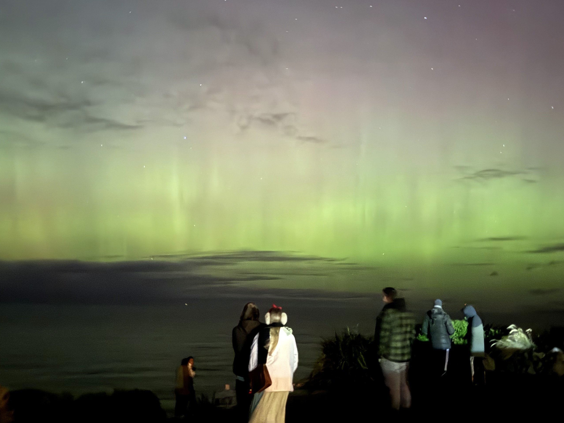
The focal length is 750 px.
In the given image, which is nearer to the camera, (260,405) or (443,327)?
(260,405)

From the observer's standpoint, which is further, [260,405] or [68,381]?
[68,381]

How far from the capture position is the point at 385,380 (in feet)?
34.5

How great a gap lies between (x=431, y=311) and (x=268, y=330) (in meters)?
6.13

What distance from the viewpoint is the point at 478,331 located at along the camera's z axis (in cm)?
1431

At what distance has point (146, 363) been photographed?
76.8 metres

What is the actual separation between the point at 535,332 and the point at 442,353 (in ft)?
20.2

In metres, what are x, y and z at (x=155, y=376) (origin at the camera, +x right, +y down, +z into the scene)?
(-10.44, 13.61, 62.67)

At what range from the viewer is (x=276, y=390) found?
8.70m

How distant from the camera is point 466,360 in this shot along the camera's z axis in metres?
15.9

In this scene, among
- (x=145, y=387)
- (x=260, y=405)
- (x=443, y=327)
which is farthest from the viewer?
(x=145, y=387)

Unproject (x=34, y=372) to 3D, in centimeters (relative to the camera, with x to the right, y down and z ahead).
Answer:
(-2335, 1515, 7155)

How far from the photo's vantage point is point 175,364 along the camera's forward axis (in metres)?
76.5

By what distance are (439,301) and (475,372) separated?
4.94 ft

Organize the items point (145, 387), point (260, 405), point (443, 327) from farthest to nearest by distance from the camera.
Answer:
point (145, 387) > point (443, 327) > point (260, 405)

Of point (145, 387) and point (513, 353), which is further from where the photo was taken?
point (145, 387)

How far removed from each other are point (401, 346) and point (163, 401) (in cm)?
3176

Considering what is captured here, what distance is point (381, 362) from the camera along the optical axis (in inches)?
414

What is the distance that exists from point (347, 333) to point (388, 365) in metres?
6.59

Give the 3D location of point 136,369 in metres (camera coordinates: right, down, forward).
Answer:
(-13.31, 14.49, 69.29)

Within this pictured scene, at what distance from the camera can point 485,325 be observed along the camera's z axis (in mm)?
18481

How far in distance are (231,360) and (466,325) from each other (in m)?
64.1

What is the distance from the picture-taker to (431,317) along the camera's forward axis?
14.1m
